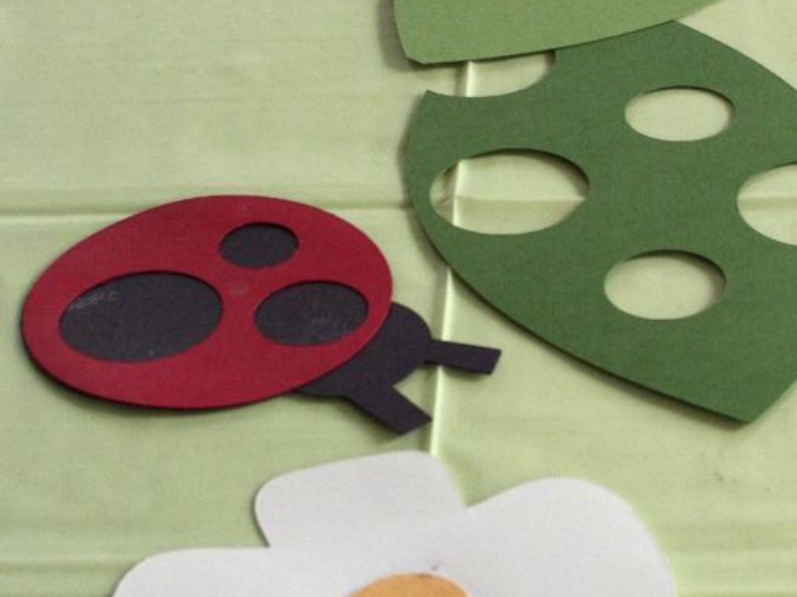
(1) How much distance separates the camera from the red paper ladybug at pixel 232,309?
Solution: around 94.5 cm
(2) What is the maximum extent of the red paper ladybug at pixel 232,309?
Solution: around 14.9 cm
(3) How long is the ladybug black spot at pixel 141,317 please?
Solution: around 5.1 cm
